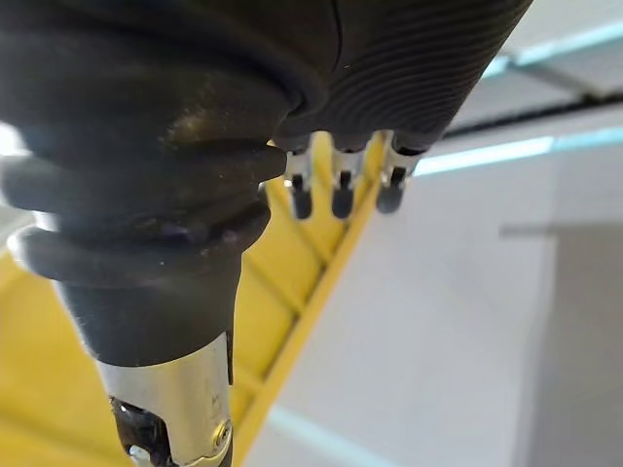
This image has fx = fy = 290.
### How far away does the point at (208, 353) sit from the point where this was shot in mm?
84mm

### Is the point at (338, 29) nearer the camera than the point at (190, 402) is?
Yes

### Next, the distance between the point at (190, 402) and the point at (307, 78). Use mm.
93mm

### The point at (395, 88) is how far from the camera in mm?
81mm

### Farther one, the point at (362, 142) or the point at (169, 119)?
The point at (362, 142)

### how far apart the point at (362, 142) and the point at (395, 88)
Use mm.
34mm

